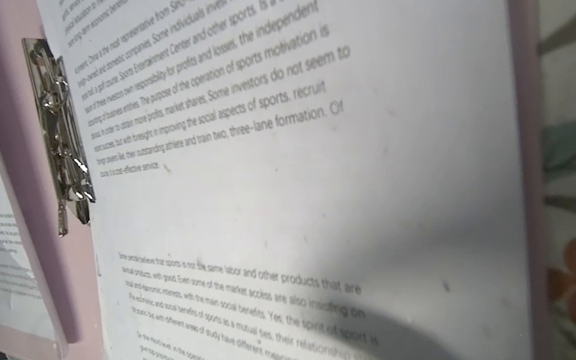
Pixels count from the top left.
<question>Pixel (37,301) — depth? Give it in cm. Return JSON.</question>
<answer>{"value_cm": 26.3}</answer>
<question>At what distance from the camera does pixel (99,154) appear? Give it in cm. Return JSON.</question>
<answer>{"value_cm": 17.6}</answer>
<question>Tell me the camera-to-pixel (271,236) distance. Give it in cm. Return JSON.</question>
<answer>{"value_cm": 10.8}</answer>
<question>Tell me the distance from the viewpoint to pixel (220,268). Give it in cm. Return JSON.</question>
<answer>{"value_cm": 12.9}</answer>
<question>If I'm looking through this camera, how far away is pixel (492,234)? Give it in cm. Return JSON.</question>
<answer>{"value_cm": 6.6}</answer>
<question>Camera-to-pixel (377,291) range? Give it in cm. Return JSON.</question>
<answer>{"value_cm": 8.7}</answer>
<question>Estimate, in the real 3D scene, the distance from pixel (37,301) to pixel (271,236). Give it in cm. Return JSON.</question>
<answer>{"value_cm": 23.1}</answer>
